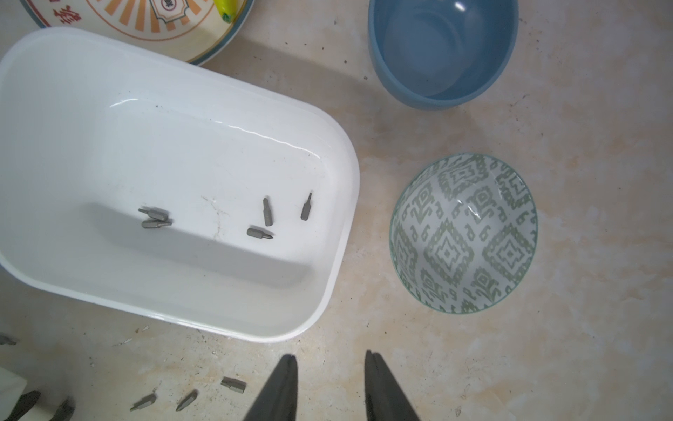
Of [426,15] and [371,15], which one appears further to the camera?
[426,15]

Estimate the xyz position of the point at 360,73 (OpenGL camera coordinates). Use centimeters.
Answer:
(2.6, 12.9, -22.2)

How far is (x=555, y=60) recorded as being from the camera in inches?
9.05

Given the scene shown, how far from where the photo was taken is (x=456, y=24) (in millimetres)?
214

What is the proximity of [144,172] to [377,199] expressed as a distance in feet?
0.725

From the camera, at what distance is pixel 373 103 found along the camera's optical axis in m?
0.226

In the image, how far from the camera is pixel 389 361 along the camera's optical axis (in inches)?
9.88

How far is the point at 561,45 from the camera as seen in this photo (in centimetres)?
22.9

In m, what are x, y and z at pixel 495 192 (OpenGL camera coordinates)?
(0.139, 0.022, -0.201)

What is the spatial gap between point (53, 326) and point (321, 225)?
279mm

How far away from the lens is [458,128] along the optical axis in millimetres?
231

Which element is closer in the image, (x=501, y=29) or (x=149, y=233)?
(x=501, y=29)

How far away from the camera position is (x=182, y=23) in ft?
0.680

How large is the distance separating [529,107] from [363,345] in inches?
10.97

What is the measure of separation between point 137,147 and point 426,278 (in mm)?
289

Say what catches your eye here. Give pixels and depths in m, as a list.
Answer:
- plain blue bowl (442, 54): 0.220 m

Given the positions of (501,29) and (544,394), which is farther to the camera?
(544,394)

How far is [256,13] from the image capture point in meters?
0.213
